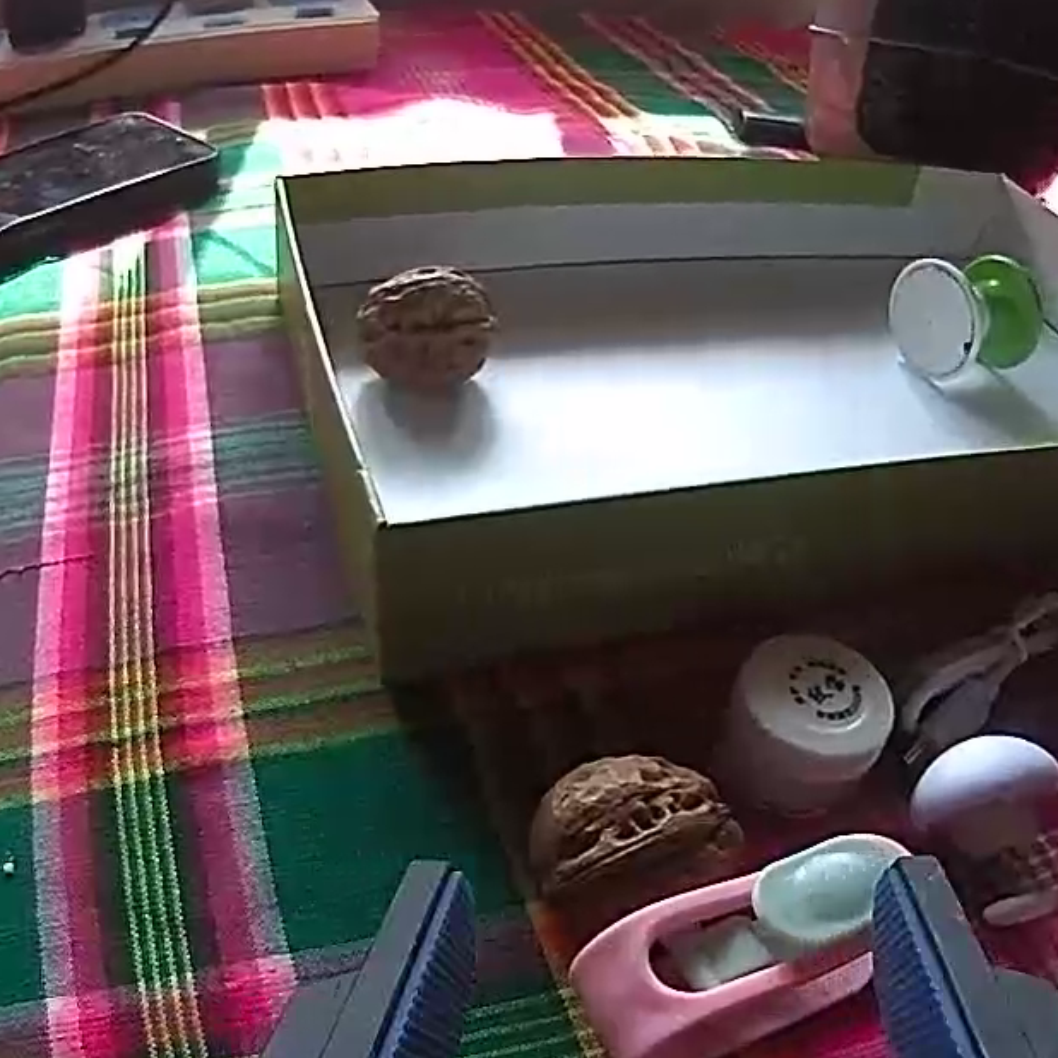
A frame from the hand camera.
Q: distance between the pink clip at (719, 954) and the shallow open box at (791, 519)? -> around 8.2 cm
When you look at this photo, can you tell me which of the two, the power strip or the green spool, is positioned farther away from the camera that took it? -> the power strip
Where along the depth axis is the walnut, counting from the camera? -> around 22.6 cm
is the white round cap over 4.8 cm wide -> no
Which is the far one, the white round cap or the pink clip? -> the white round cap
